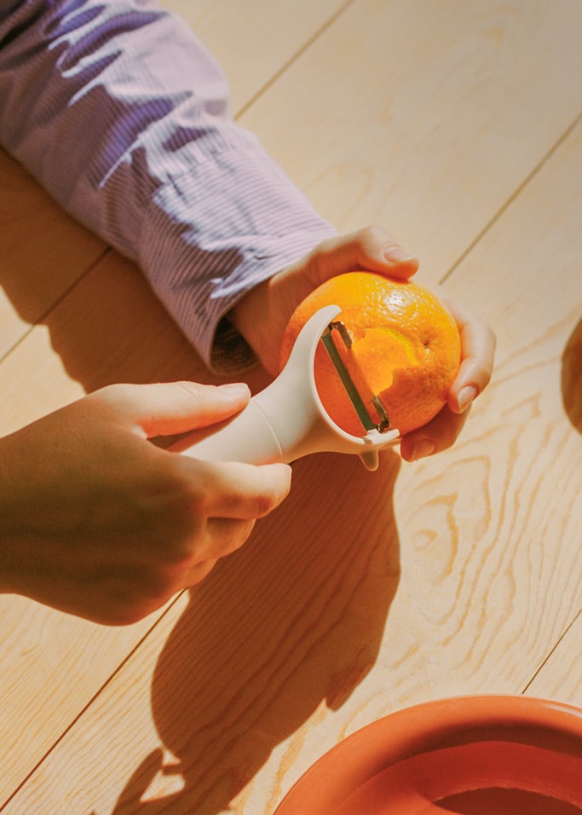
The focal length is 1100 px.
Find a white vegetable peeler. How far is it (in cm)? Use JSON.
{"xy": [295, 413], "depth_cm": 45.2}
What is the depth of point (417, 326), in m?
0.461
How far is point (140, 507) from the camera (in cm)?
44.0
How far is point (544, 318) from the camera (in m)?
0.576
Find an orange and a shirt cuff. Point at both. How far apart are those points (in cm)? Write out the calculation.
Orange: pixel (383, 349), depth: about 45.8 cm
Shirt cuff: pixel (224, 244), depth: about 55.9 cm
Offset in the image plane: about 9.3 cm
Depth offset = 55.9 - 45.8 = 10.1 cm
Total distance = sqrt(offset in the image plane^2 + depth offset^2) = sqrt(9.3^2 + 10.1^2) = 13.7 cm
